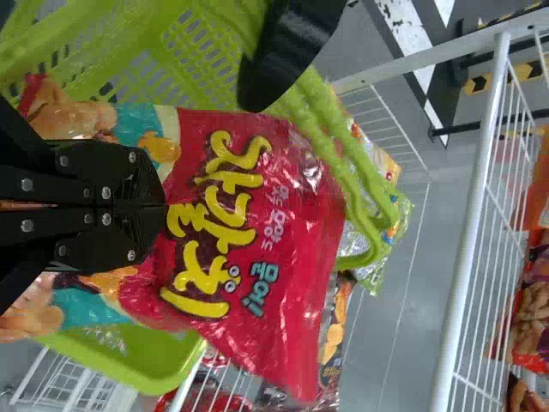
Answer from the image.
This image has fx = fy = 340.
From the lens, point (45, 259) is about 10.8 centimeters away.
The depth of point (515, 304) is 36.1 centimeters.
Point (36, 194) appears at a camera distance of 10.0 centimeters.
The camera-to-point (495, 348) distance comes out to 34.6 centimeters.
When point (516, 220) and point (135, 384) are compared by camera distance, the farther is point (516, 220).
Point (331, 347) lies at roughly 47.7 centimeters from the camera.
